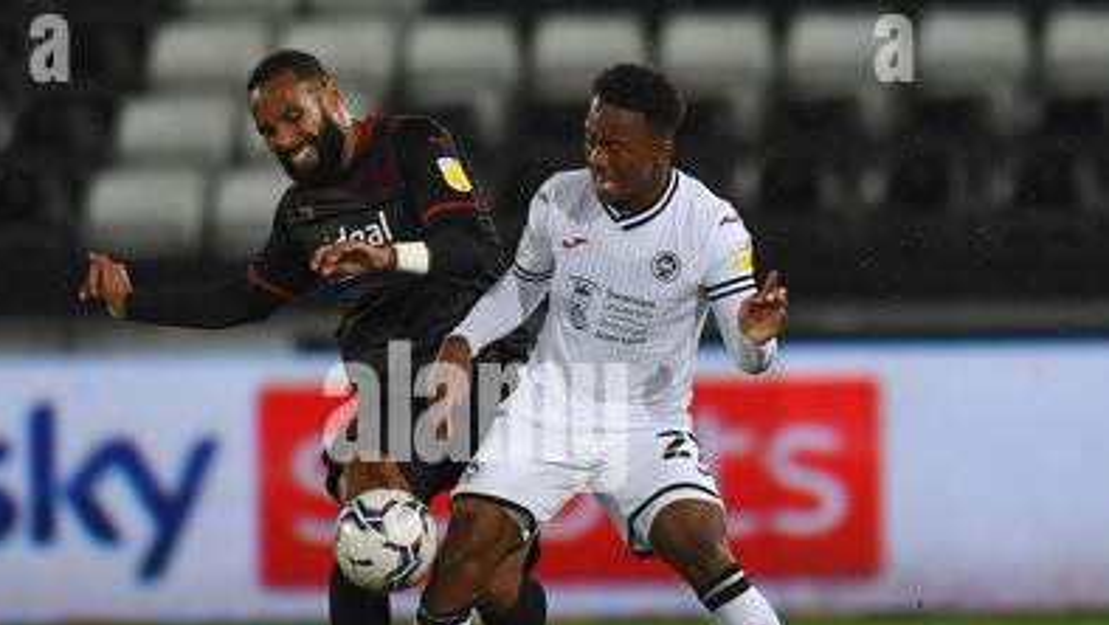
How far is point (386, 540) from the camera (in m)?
7.871
